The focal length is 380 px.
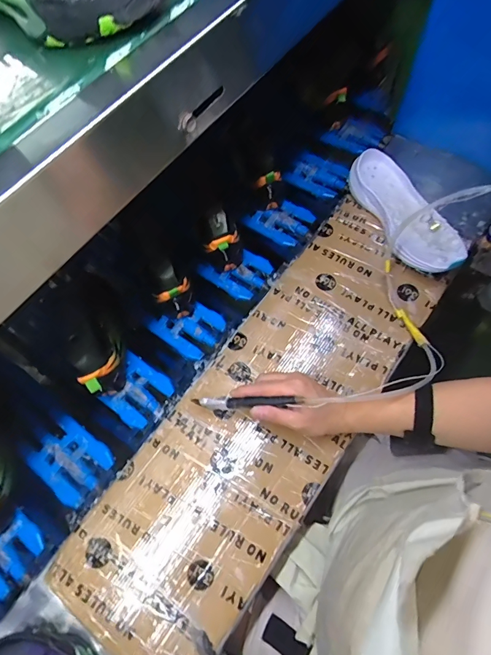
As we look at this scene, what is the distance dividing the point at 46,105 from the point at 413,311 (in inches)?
22.10

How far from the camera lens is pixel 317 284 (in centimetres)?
65.8

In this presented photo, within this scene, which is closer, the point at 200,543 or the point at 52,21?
the point at 52,21

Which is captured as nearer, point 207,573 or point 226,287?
point 207,573

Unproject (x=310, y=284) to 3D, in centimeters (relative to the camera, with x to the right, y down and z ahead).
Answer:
(11.1, -7.4, 65.6)

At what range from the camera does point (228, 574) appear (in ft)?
1.59

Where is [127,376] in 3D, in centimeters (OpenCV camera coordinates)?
(-19.9, 8.3, 64.7)

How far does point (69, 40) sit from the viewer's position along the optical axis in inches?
12.56

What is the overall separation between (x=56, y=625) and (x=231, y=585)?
223mm

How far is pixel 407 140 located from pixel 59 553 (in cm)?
94.8

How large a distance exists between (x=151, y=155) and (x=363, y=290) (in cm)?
48.6

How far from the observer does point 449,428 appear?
0.47m

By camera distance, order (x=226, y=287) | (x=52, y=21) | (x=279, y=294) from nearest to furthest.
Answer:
(x=52, y=21), (x=279, y=294), (x=226, y=287)

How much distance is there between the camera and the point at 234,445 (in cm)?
55.1

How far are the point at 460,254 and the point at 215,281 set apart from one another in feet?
1.37

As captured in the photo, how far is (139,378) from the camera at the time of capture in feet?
2.13

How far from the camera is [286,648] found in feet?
1.67

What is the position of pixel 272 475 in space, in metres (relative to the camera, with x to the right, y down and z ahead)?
(0.038, 0.204, 0.531)

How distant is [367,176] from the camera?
718 mm

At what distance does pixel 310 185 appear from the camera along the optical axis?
831mm

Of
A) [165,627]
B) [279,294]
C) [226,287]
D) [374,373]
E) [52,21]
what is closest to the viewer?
[52,21]

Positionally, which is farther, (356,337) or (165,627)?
(356,337)

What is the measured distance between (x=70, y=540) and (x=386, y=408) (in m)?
0.45
